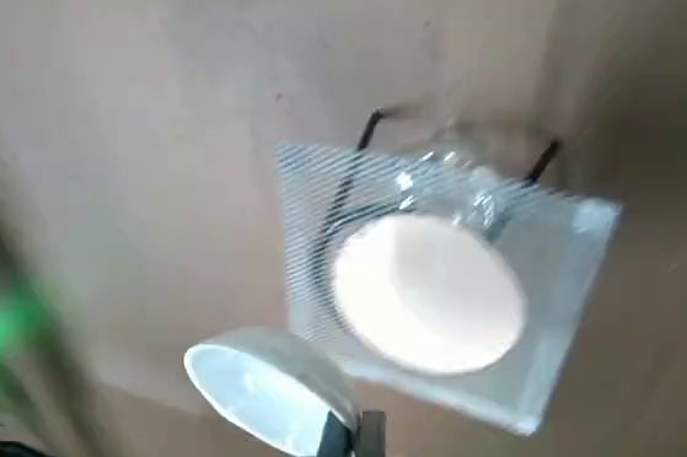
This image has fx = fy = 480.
(1) In the real world, how wide is the crucible at (x=427, y=291)?
(A) 1.1 inches
(B) 3.2 inches
(C) 1.6 inches
(D) 2.3 inches
Solution: (B) 3.2 inches
(2) which of the thin white lid at (x=267, y=387) and the crucible at (x=427, y=291) does the camera see from farther away
(A) the crucible
(B) the thin white lid
Solution: (A) the crucible
